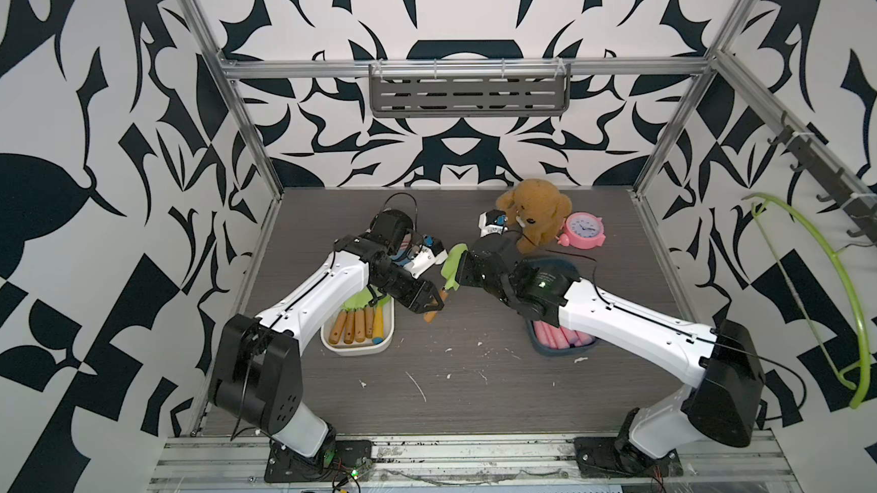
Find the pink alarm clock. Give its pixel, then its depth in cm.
(580, 230), 110.1 cm
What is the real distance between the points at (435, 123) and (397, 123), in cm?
10.8
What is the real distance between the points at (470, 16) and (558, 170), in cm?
55.8
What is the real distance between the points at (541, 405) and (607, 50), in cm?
84.7
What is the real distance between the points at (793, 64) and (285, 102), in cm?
113.6
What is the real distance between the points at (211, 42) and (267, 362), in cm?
81.2
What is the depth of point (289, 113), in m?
1.056
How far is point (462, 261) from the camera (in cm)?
69.0
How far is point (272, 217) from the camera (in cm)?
122.1
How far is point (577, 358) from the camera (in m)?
0.887
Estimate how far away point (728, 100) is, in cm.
88.2
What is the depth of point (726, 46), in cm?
89.7
